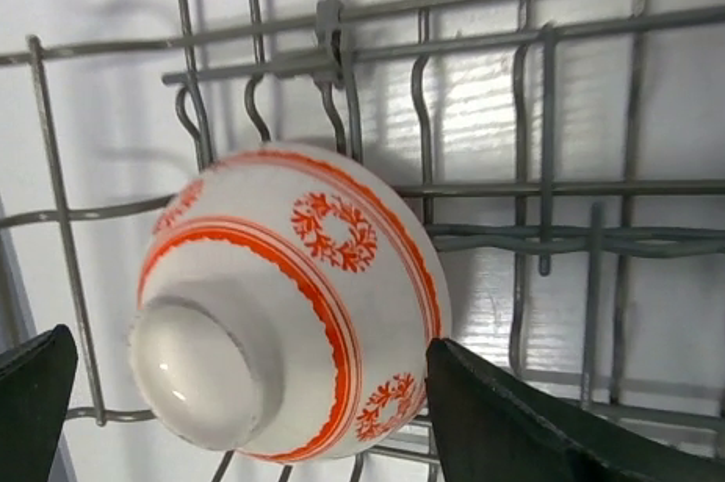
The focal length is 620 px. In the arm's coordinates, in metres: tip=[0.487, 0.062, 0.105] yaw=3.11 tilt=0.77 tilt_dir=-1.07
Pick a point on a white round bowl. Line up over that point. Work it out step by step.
White round bowl: at (284, 307)
Spot straight below the gripper: (290, 323)
Gap right in the image ~ -0.002 m
Gap up in the image ~ 0.004 m
Image right, in the arm's axes = (cos(yaw), sin(yaw)) = (cos(3.11), sin(3.11)) = (-1.000, 0.032)
Image up, in the arm's axes = (-sin(yaw), cos(yaw)) = (-0.032, -1.000)
Move = gap right * image right + gap up * image up = -0.002 * (-1.000, 0.032) + 0.004 * (-0.032, -1.000) = (0.002, -0.004) m
Goal = tip + move = (0.487, 0.062) + (0.002, -0.004) = (0.489, 0.058) m
Distance to move = sqrt(0.002**2 + (-0.004)**2) = 0.004 m
Lined up before the move (within 0.02 m)? 0.004 < 0.02, so yes
